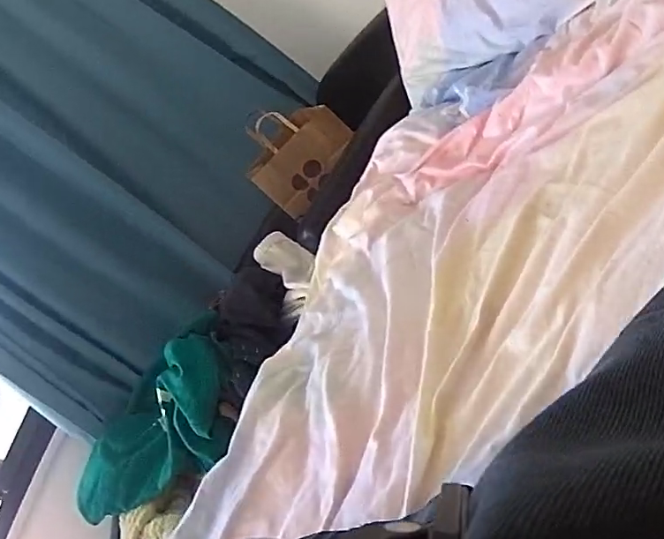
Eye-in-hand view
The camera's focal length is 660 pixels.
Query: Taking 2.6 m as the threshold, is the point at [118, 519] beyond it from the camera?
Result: no
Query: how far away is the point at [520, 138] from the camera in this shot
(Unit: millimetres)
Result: ~606 mm
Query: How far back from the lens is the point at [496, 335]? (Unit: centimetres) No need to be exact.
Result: ~44 cm
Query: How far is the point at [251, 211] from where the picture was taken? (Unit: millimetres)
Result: ~1908 mm
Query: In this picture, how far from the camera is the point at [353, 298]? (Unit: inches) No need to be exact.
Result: ~28 in
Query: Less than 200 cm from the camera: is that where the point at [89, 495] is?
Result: yes
